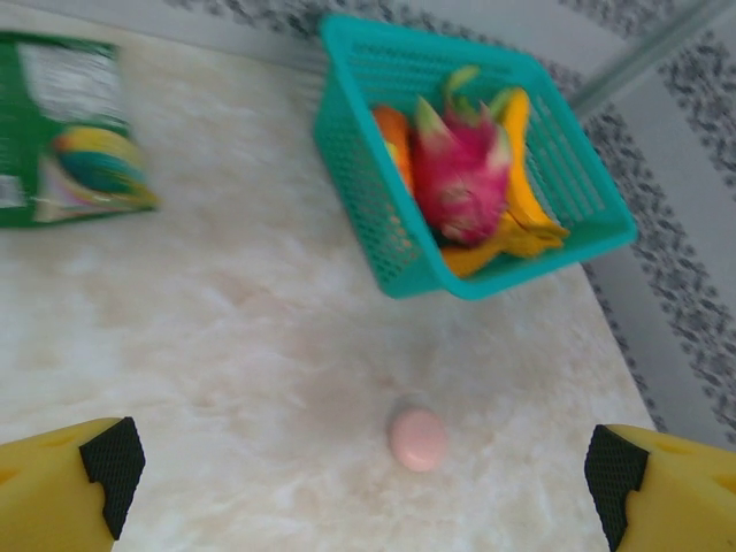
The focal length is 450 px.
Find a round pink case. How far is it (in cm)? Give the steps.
Location: (416, 438)
Edges: (417, 407), (417, 472)
Size in pixels = 472 - 407 = 65 px
Physical size ≈ 4.8 cm
Distance from the camera = focal length × physical size / size in pixels = 450 × 4.8 / 65 = 33.2 cm
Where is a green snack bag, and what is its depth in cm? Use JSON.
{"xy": [69, 138], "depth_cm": 29.4}
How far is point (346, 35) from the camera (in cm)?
38.3
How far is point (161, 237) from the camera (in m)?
0.332
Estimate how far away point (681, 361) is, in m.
0.613
